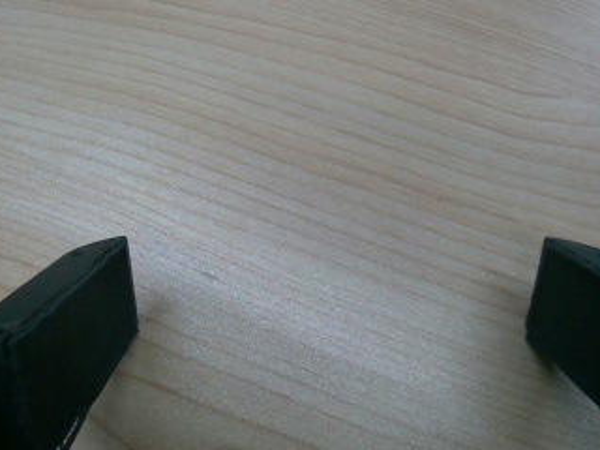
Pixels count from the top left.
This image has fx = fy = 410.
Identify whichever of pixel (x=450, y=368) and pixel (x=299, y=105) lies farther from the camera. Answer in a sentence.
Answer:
Comparing how far pixel (x=450, y=368) and pixel (x=299, y=105) are from the camera, the farther is pixel (x=299, y=105).
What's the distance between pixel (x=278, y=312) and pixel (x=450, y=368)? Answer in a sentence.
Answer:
distance from pixel (x=278, y=312) to pixel (x=450, y=368) is roughly 41 mm
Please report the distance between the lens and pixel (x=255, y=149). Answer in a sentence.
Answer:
Looking through the camera, pixel (x=255, y=149) is about 119 mm away.
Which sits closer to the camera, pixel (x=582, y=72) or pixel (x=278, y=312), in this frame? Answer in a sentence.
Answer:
Pixel (x=582, y=72) and pixel (x=278, y=312) differ in depth, and the closer of them is pixel (x=278, y=312).
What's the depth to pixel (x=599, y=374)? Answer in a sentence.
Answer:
Pixel (x=599, y=374) sits 69 mm from the camera.
